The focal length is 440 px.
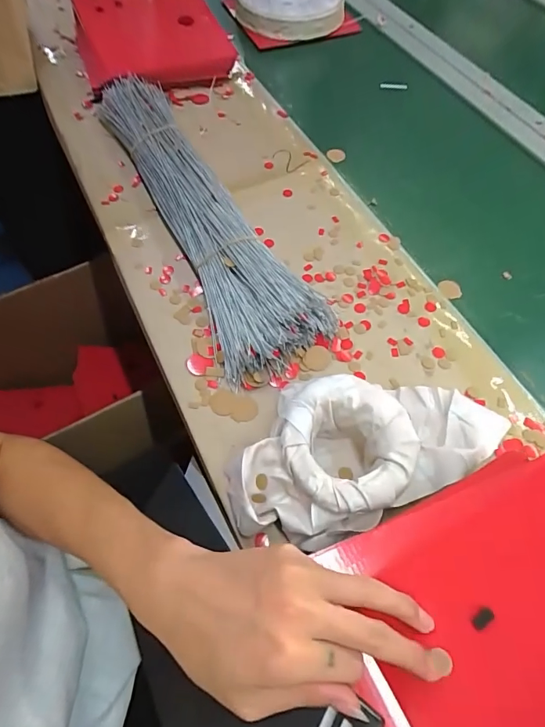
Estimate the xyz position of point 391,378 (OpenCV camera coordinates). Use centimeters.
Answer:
(13.0, 1.7, 47.5)

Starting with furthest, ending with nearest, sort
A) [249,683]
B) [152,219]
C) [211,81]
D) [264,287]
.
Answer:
[211,81], [152,219], [264,287], [249,683]

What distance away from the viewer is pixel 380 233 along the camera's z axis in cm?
57.2

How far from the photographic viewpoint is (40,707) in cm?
28.4

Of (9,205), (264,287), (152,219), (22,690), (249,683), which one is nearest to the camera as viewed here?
(249,683)

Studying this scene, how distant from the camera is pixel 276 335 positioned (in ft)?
1.492

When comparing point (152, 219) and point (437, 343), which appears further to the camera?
point (152, 219)

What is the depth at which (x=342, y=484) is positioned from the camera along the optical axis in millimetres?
361

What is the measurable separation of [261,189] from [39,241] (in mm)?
715

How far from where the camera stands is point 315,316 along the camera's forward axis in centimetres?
46.9

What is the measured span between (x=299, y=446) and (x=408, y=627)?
15.8cm

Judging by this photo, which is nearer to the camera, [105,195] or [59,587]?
[59,587]

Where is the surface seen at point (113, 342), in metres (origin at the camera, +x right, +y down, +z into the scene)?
(-0.371, -0.049, 1.022)

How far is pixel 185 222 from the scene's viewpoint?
0.539 meters

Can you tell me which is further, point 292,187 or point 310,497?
point 292,187

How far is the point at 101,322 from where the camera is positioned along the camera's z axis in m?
1.000

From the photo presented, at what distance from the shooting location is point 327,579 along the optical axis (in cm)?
24.3

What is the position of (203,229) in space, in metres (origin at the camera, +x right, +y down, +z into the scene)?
(-0.083, -0.161, 0.526)

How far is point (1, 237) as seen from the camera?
128.2 cm

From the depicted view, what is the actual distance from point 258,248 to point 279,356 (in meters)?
0.135

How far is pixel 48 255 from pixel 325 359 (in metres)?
0.906

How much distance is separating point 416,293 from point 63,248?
2.864 ft

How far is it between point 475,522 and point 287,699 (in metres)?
0.144
